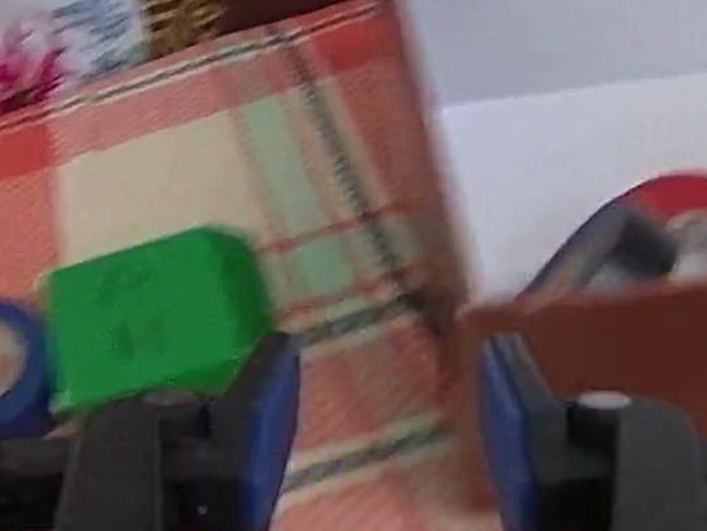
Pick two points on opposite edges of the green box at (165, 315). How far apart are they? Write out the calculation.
Actual size ≈ 7.2 cm
Edges: (46, 331), (268, 302)
Apparent size = √((268 - 46)² + (331 - 302)²) = 224 px
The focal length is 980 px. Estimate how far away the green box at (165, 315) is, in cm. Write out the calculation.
Depth = focal length · actual size / apparent size = 980 · 7.2 / 224 = 31.5 cm
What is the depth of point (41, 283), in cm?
33.1
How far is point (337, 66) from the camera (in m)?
0.41
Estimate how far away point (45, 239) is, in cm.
34.7
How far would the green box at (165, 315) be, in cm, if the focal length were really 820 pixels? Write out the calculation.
Depth = focal length · actual size / apparent size = 820 · 7.2 / 224 = 26.4 cm
